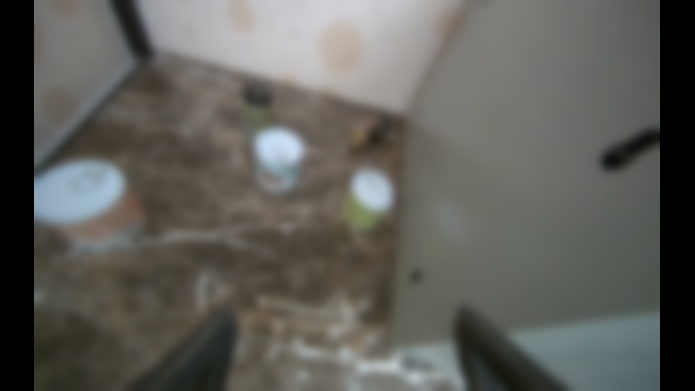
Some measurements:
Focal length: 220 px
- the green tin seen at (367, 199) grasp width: 2.7 inches
